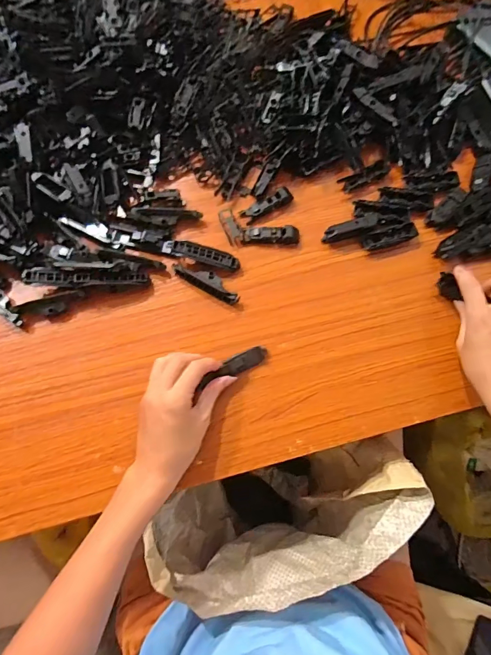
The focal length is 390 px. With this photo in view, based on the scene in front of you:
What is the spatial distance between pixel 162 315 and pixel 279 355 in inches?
5.34

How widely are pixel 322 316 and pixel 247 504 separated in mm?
414

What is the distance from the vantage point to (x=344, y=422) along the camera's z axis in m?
0.40

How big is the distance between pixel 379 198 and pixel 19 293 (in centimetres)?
43.0

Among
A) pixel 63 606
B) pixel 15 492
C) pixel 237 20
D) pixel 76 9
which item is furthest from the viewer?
pixel 237 20

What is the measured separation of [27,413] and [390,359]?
38.4cm

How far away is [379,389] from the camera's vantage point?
412mm

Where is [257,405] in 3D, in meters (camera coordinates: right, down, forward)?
(0.012, 0.081, 0.403)

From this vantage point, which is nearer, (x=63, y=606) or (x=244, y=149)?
(x=63, y=606)

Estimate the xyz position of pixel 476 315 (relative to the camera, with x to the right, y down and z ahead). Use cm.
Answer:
(22.5, -1.1, 38.0)

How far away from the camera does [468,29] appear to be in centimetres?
50.8

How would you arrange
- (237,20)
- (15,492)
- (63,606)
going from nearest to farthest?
(63,606) < (15,492) < (237,20)

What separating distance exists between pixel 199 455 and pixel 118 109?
405 millimetres

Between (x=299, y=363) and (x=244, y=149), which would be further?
(x=244, y=149)

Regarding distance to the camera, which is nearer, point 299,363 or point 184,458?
point 184,458

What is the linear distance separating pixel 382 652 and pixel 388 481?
0.16m

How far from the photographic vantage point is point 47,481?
382 millimetres

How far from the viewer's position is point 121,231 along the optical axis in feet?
1.46

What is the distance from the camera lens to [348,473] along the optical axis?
0.50 m

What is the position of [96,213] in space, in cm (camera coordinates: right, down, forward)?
(-16.9, -12.9, 44.2)

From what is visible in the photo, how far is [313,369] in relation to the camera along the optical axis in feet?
1.36

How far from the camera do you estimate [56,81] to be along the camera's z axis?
44.1 cm

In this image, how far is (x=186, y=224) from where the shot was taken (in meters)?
0.45
